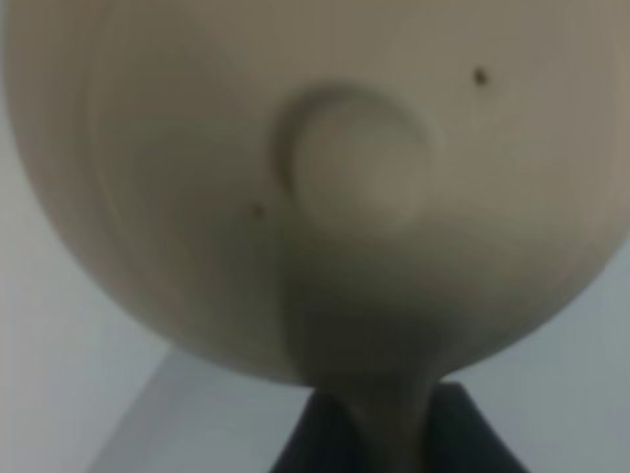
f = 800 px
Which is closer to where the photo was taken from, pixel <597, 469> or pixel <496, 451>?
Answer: pixel <496, 451>
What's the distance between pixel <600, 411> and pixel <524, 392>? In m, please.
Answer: ~0.043m
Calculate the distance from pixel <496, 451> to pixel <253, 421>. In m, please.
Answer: ~0.396m
